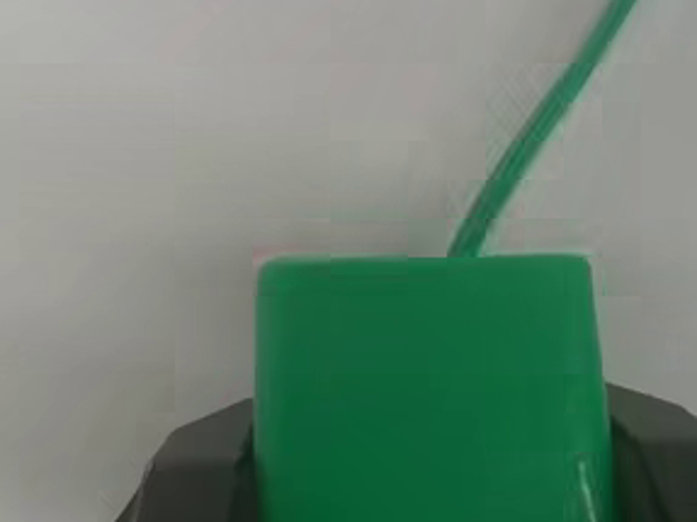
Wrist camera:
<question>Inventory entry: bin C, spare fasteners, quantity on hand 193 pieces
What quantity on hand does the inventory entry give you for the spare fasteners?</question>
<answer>193 pieces</answer>
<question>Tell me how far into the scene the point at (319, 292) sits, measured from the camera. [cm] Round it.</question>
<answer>8</answer>
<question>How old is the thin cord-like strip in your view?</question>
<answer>I can't tell its age from a photo.</answer>
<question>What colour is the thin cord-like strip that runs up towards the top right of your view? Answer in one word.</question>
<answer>Green</answer>
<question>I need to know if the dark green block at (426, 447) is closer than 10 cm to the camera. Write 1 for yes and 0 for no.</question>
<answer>1</answer>
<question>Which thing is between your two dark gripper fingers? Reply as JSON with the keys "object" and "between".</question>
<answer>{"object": "block", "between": "gripper fingers"}</answer>
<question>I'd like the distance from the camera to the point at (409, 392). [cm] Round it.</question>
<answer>8</answer>
